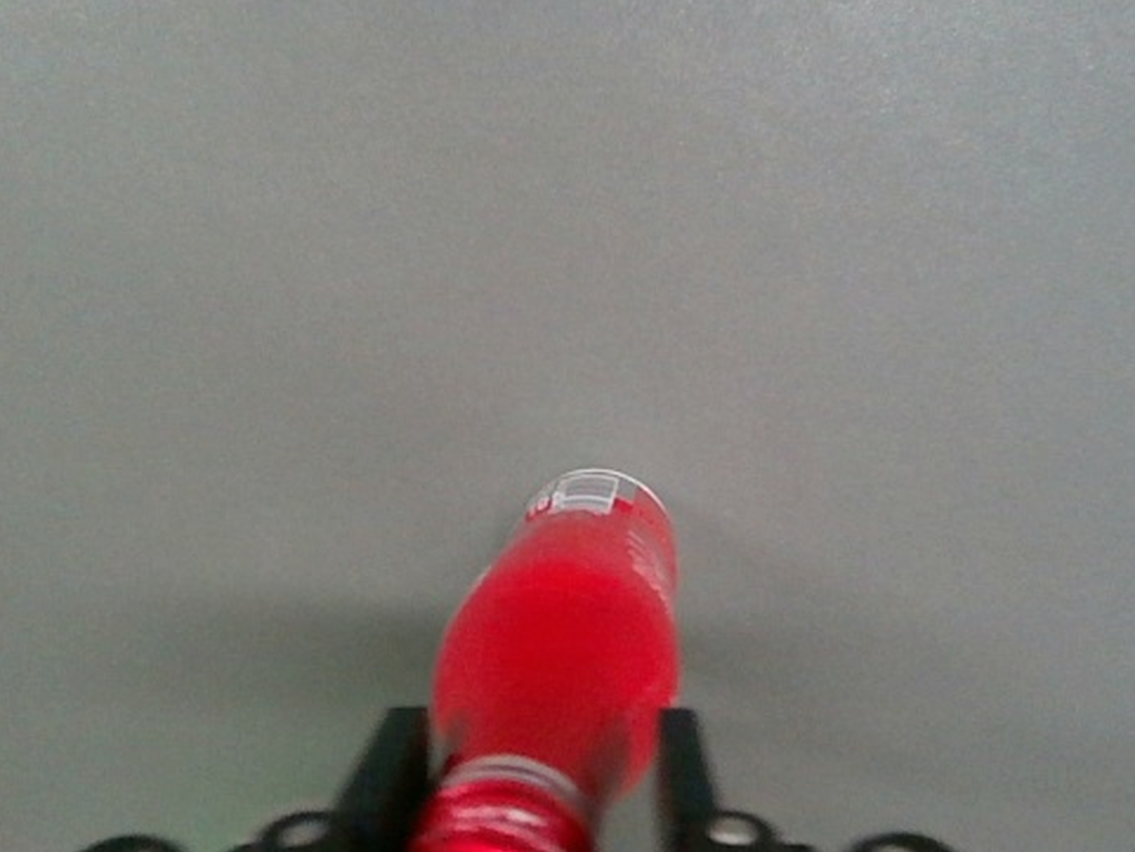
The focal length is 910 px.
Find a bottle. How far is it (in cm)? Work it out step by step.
Pixel: (558, 673)
Edge pixels: (432, 702), (639, 773)
Span in pixels = sqrt((639 - 432)^2 + (773 - 702)^2) = 219 px
Real span: about 3.7 cm
Depth = focal length * real span / span in pixels = 910 * 3.7 / 219 = 15.4 cm
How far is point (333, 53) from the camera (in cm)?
27.8
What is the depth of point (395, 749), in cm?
13.3
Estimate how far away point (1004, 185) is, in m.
0.27
